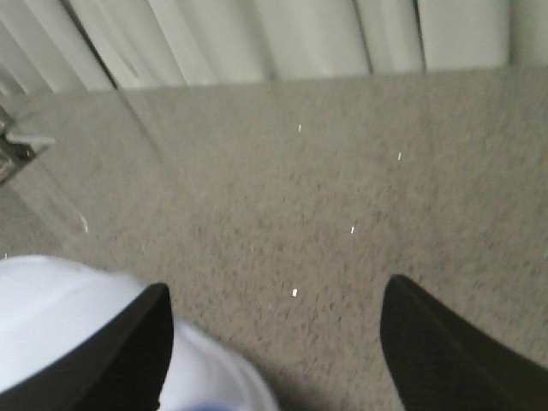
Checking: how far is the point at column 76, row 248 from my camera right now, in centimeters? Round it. 52 centimeters
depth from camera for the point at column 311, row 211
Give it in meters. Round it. 0.42 meters
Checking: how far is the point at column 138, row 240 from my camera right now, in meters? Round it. 0.49 meters
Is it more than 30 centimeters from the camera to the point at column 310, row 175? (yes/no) yes
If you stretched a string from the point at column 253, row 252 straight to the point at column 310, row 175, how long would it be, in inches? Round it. 5 inches
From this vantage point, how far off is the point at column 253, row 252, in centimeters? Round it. 41 centimeters
